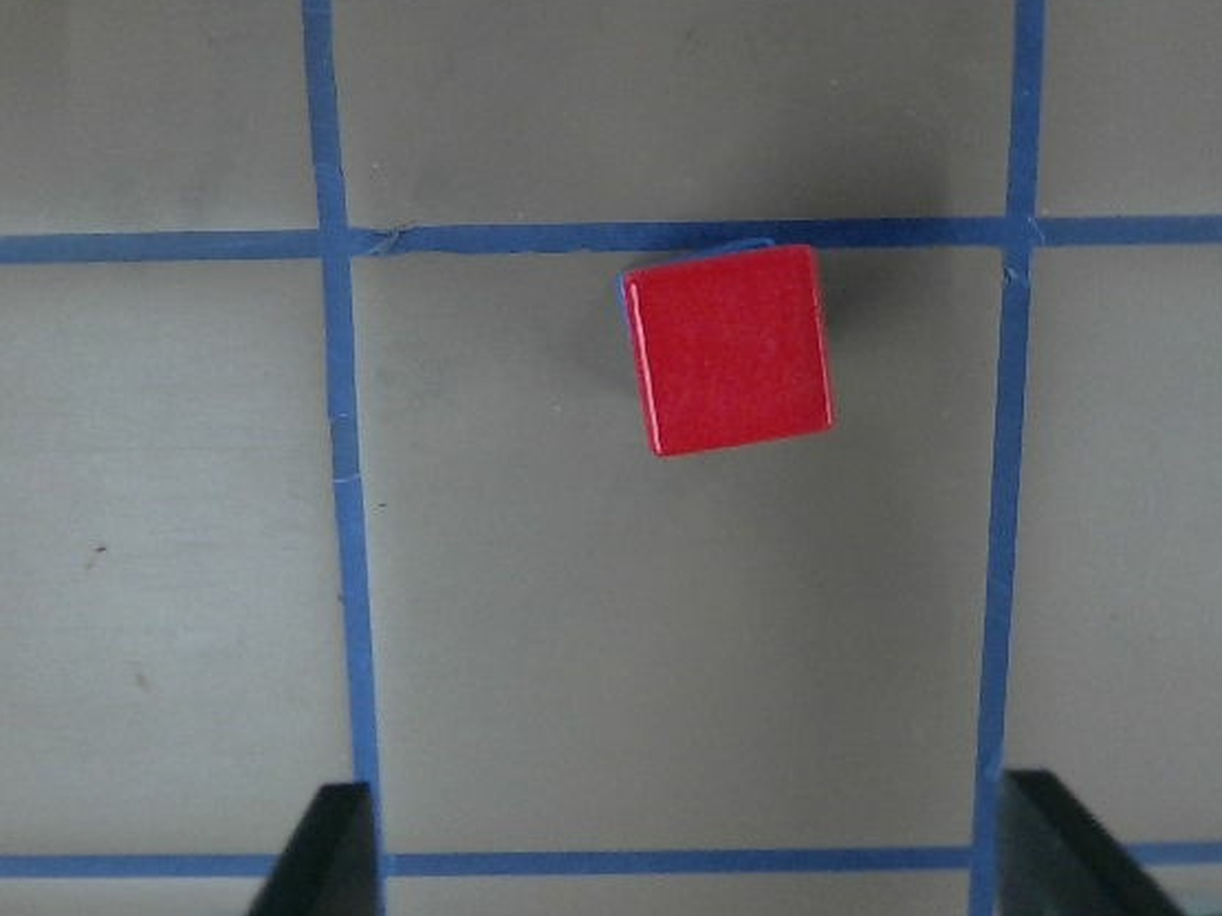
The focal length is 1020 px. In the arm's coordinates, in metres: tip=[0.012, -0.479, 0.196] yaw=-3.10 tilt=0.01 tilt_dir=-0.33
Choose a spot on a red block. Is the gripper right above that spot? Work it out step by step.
Red block: pixel (727, 324)
Where the gripper would land: (644, 525)
Gap right in the image ≈ 0.025 m
Gap up in the image ≈ 0.073 m
Image right, in the arm's axes = (cos(yaw), sin(yaw)) = (cos(-3.10), sin(-3.10)) = (-0.999, -0.042)
Image up, in the arm's axes = (-sin(yaw), cos(yaw)) = (0.042, -0.999)
Move = gap right × image right + gap up × image up = 0.025 × (-0.999, -0.042) + 0.073 × (0.042, -0.999) = (-0.022, -0.074) m
Goal = tip + move = (0.012, -0.479) + (-0.022, -0.074) = (-0.010, -0.553) m
Distance to move = √((-0.022)² + (-0.074)²) = 0.077 m
Lined up (within 0.02 m)? 0.077 ≥ 0.02, so no
